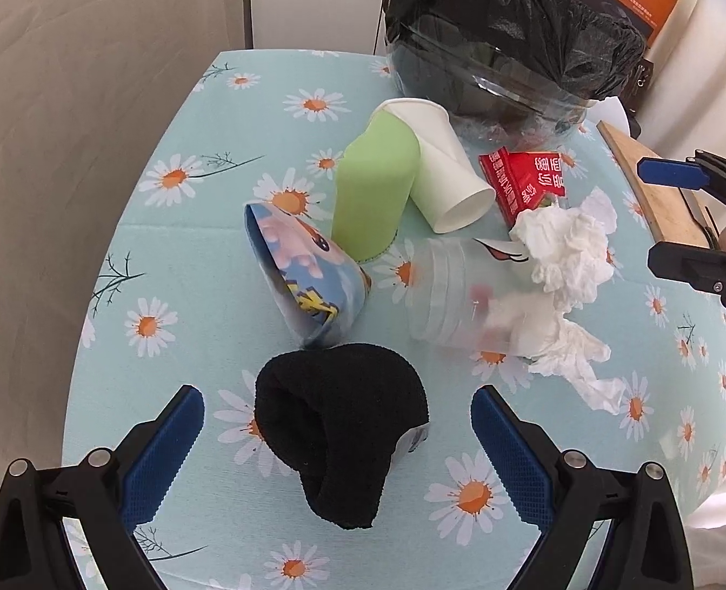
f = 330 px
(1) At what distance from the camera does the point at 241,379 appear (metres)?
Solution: It's about 0.182 metres away.
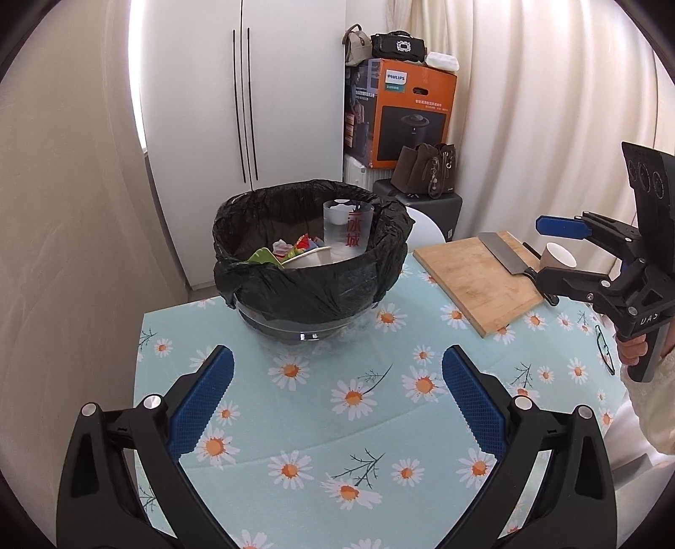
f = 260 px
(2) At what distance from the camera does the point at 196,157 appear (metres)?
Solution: It's about 1.014 metres away.
